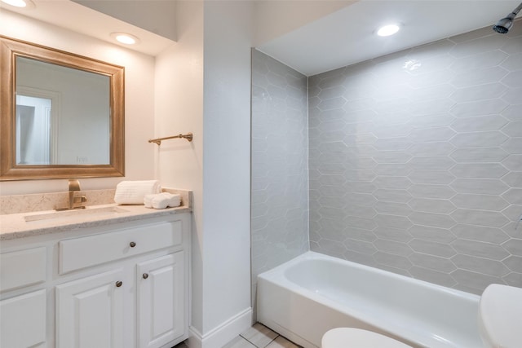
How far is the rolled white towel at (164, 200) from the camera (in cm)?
159.3
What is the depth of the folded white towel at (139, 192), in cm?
167.7
